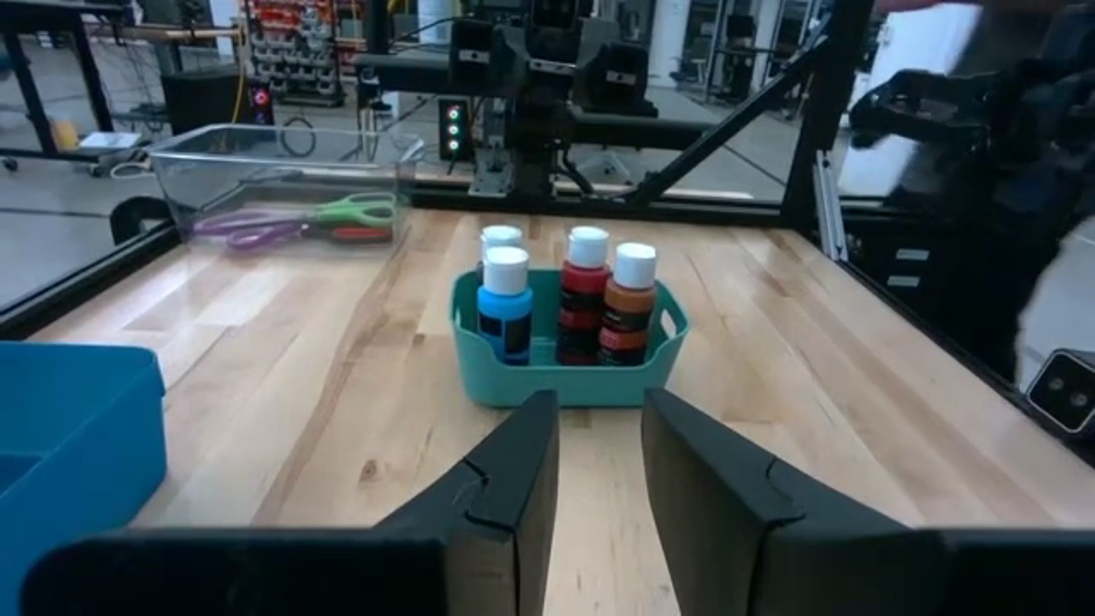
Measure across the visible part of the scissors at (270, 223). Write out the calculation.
Physical size ≈ 19.1 cm
Edge pixels: (194, 228), (393, 216)
Size in pixels = √((393 − 194)² + (228 − 216)²) = 199 px
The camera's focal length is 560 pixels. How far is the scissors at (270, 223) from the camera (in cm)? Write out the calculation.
Depth = focal length × physical size ÷ size in pixels = 560 × 19.1 ÷ 199 = 53.7 cm
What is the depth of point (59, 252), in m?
2.580
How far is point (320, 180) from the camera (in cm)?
52.8
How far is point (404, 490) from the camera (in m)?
0.296
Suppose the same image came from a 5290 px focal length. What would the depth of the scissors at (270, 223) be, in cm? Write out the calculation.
Depth = focal length × physical size ÷ size in pixels = 5290 × 19.1 ÷ 199 = 507.7 cm
